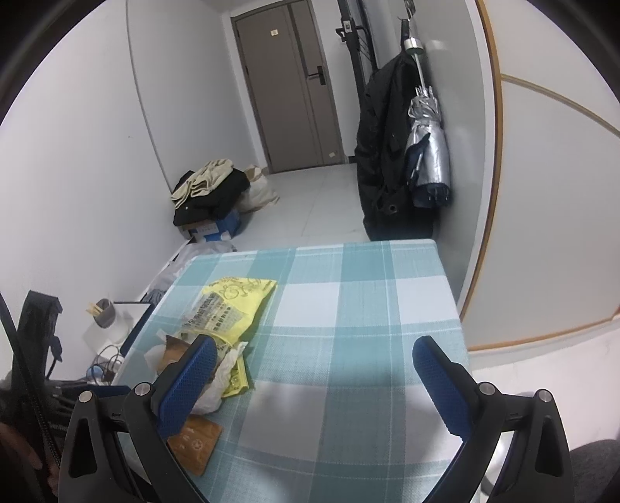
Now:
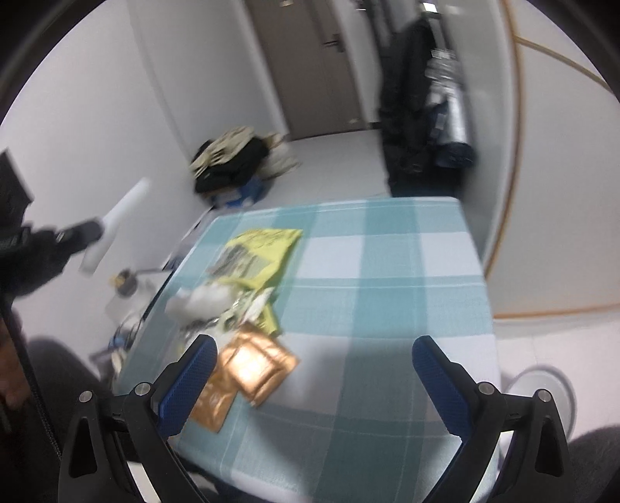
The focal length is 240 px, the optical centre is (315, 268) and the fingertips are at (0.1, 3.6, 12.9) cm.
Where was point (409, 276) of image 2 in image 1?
[385, 324]
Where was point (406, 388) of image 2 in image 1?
[384, 434]
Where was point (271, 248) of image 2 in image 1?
[245, 300]
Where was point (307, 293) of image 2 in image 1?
[283, 343]
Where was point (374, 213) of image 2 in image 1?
[351, 258]
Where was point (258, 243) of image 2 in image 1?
[232, 293]
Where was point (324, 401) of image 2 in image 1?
[304, 447]
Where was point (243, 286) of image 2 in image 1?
[217, 338]
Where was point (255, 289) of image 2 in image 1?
[228, 343]
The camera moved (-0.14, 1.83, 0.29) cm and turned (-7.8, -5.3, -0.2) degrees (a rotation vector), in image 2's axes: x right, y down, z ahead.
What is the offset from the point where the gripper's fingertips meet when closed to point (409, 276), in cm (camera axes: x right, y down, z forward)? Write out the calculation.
In image 1: (385, 324)
Lens distortion: too large to triangulate
Estimated depth ≈ 23.6 cm
Right of the camera ≈ 9.7 cm
Down from the camera ≈ 0.9 cm
From the fingertips = (right, down, depth) - fingertips = (9.7, 0.9, 23.6) - (0.1, 3.6, 12.9) = (9.6, -2.7, 10.7) cm
Between the fingers? no
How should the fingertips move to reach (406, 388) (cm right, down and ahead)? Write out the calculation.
In image 1: (384, 434)
Lens distortion: too large to triangulate
Estimated depth ≈ 16.2 cm
Right of the camera ≈ 7.2 cm
Down from the camera ≈ 9.5 cm
From the fingertips = (right, down, depth) - fingertips = (7.2, 9.5, 16.2) - (0.1, 3.6, 12.9) = (7.1, 5.9, 3.3) cm
Between the fingers? no
